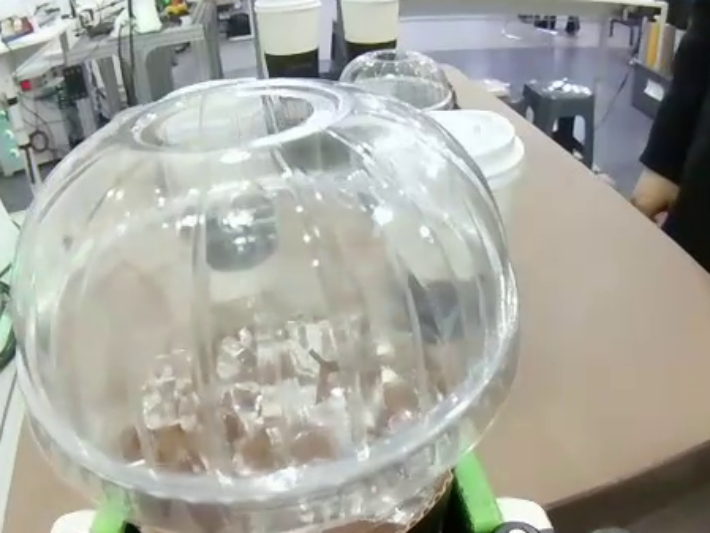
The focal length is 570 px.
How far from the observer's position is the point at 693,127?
22.84 inches

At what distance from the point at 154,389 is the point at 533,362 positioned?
352mm

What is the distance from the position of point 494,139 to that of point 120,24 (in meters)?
2.338

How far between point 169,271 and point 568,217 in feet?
1.720

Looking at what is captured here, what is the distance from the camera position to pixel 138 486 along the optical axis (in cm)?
7.5

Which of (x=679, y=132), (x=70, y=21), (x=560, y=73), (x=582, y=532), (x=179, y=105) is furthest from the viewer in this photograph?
(x=560, y=73)

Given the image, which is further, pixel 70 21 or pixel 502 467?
pixel 70 21

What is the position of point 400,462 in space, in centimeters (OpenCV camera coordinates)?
(0.7, 2.9, 8.1)

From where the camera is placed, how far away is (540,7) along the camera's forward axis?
1846 millimetres

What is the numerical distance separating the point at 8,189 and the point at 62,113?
52.2 cm

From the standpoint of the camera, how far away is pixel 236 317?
0.277 feet

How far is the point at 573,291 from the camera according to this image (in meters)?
0.453

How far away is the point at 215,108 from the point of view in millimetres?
118

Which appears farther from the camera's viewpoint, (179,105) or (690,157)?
(690,157)

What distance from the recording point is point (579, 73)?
3816mm

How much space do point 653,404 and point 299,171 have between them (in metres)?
0.352

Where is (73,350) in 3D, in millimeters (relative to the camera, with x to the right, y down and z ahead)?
(-45, 13, 84)

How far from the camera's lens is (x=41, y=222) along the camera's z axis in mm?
95

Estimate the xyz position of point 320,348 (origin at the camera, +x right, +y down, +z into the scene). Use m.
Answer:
(-0.005, 0.012, 0.084)

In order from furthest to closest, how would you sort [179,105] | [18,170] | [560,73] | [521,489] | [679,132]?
[560,73] > [18,170] > [679,132] > [521,489] > [179,105]

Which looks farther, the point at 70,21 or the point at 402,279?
the point at 70,21

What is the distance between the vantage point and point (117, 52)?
6.993 feet

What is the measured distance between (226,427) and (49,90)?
3276mm
